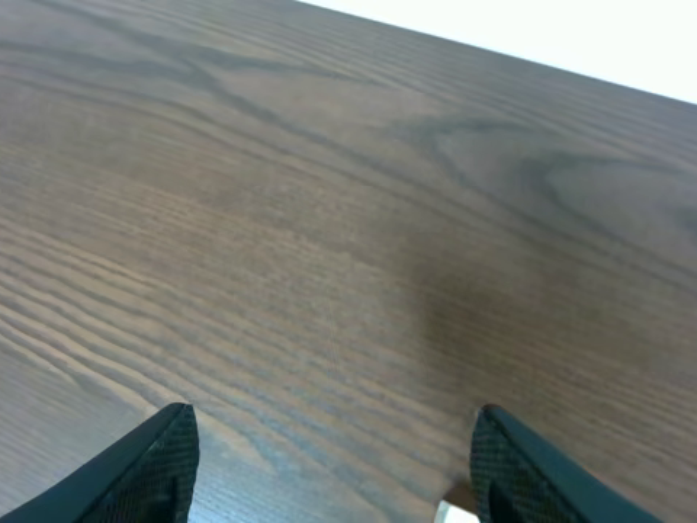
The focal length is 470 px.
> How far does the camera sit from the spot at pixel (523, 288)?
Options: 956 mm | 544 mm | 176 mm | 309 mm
309 mm
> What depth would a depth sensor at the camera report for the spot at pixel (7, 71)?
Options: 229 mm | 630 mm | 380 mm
380 mm
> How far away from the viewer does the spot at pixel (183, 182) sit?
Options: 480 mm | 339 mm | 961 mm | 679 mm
339 mm
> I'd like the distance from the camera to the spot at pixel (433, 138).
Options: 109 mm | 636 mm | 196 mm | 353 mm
353 mm
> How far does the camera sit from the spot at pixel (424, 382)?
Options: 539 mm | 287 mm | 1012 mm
287 mm
